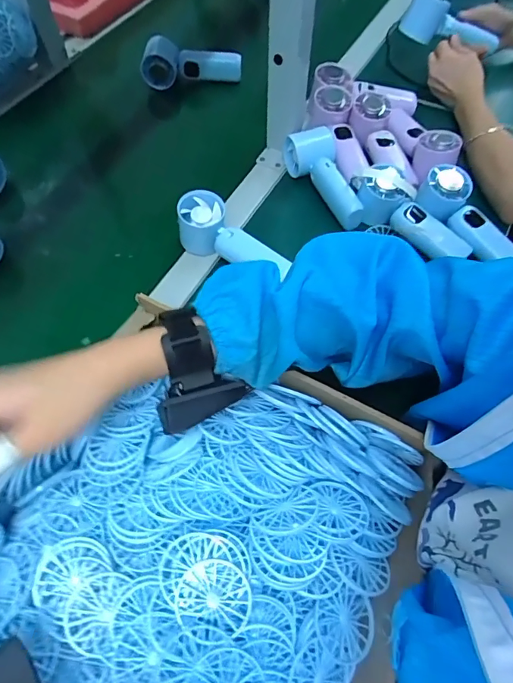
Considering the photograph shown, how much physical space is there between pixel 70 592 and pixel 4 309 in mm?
426

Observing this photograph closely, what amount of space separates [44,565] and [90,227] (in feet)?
2.572

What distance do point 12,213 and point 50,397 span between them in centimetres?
49.0

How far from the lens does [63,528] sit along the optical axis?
0.329 meters

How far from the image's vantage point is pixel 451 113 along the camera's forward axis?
68.3 cm

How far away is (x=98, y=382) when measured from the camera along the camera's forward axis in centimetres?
30.4

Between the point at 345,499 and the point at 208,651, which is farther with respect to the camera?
the point at 345,499

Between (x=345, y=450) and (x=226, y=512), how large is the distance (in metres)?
0.111

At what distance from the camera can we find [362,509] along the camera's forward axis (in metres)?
0.336

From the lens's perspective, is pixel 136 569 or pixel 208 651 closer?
pixel 208 651

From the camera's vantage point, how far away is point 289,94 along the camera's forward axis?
88.0 cm

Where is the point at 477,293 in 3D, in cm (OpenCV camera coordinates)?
(14.3, -3.1, 28.1)

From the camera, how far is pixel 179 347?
32.3 centimetres

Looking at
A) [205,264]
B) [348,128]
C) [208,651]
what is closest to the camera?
[208,651]

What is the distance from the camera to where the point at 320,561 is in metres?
0.311

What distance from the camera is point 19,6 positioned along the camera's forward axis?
61.8cm

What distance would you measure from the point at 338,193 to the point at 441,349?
30.4 centimetres

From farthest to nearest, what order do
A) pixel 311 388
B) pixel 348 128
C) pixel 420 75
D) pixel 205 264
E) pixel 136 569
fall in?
pixel 420 75, pixel 348 128, pixel 205 264, pixel 311 388, pixel 136 569

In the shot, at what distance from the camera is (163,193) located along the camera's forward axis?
935 mm

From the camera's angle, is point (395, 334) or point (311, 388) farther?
point (311, 388)

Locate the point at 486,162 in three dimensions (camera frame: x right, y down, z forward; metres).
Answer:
(0.293, -0.228, 0.556)

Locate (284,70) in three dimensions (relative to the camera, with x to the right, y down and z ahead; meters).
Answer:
(0.053, -0.509, 0.822)

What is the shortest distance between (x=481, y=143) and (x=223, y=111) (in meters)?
0.443
